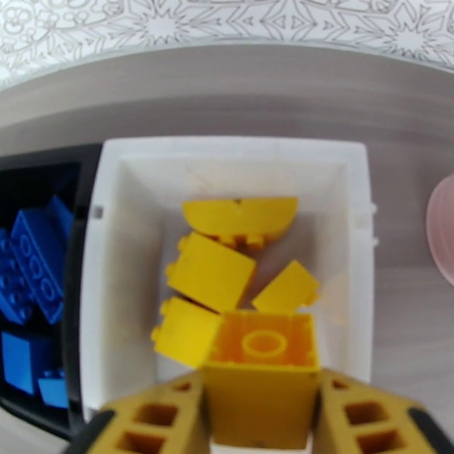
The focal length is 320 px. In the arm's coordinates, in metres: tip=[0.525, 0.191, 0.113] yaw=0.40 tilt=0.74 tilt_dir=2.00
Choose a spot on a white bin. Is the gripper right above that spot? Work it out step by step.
White bin: at (147, 175)
Where the gripper would land: (270, 385)
Error right in the image ≈ -0.059 m
Error up in the image ≈ 0.087 m
Image right, in the arm's axes = (cos(yaw), sin(yaw)) = (cos(0.40), sin(0.40)) = (0.921, 0.389)
Image up, in the arm's axes = (-sin(yaw), cos(yaw)) = (-0.389, 0.921)
Move = error right × image right + error up × image up = -0.059 × (0.921, 0.389) + 0.087 × (-0.389, 0.921) = (-0.088, 0.057) m
Goal = tip + move = (0.525, 0.191) + (-0.088, 0.057) = (0.437, 0.248) m
Distance to move = √((-0.088)² + 0.057²) = 0.105 m
Lined up (within 0.02 m)? 0.105 ≥ 0.02, so no
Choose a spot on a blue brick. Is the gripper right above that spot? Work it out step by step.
Blue brick: at (19, 296)
Where the gripper would land: (270, 385)
Error right in the image ≈ -0.169 m
Error up in the image ≈ 0.021 m
Image right, in the arm's axes = (cos(yaw), sin(yaw)) = (cos(0.40), sin(0.40)) = (0.921, 0.389)
Image up, in the arm's axes = (-sin(yaw), cos(yaw)) = (-0.389, 0.921)
Move = error right × image right + error up × image up = -0.169 × (0.921, 0.389) + 0.021 × (-0.389, 0.921) = (-0.164, -0.046) m
Goal = tip + move = (0.525, 0.191) + (-0.164, -0.046) = (0.361, 0.145) m
Distance to move = √((-0.164)² + (-0.046)²) = 0.170 m
Lined up (within 0.02 m)? 0.170 ≥ 0.02, so no
